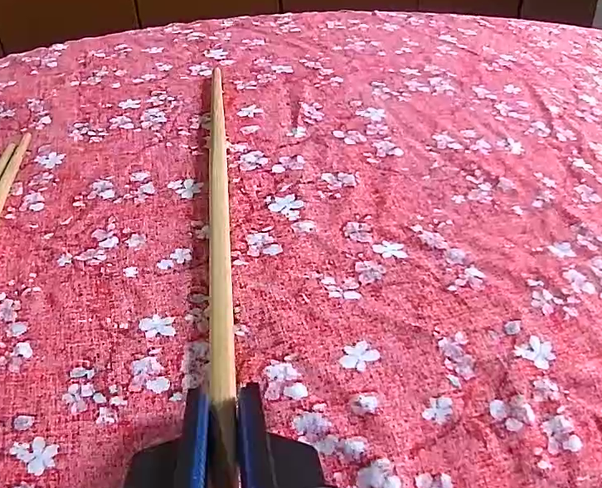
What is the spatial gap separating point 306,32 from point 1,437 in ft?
0.862

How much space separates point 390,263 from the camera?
0.164 m

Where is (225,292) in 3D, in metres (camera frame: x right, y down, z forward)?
(-0.022, 0.014, 0.149)

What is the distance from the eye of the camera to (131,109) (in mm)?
226

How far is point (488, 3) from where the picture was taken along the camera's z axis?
139.7 cm

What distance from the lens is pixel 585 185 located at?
0.661 ft

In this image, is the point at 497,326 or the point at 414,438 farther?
the point at 497,326

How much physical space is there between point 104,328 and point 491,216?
0.459ft

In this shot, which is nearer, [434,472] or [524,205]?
[434,472]

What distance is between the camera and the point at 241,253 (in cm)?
16.5

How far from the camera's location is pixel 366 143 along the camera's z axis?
0.210 metres

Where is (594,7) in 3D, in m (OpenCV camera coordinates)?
(1.075, -0.843, 1.463)

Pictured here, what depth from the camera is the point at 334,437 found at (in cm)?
12.2

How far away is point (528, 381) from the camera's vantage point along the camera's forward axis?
0.434 ft

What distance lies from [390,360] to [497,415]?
0.112ft

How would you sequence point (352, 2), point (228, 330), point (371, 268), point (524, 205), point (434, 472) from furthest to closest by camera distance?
point (352, 2) → point (524, 205) → point (371, 268) → point (228, 330) → point (434, 472)

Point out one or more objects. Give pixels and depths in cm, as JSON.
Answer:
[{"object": "red floral cloth", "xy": [557, 277], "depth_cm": 16.2}]

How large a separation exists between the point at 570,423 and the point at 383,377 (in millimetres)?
57
